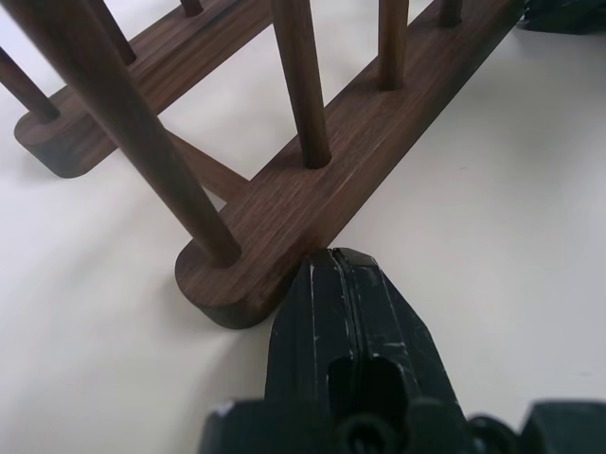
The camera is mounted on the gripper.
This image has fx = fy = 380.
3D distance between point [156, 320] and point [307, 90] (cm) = 7.3
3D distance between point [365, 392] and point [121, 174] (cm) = 12.4
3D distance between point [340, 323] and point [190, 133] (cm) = 11.5
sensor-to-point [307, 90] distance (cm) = 8.7
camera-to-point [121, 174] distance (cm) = 14.3
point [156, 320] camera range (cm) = 10.4
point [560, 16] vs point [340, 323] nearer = point [340, 323]
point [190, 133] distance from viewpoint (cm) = 15.2
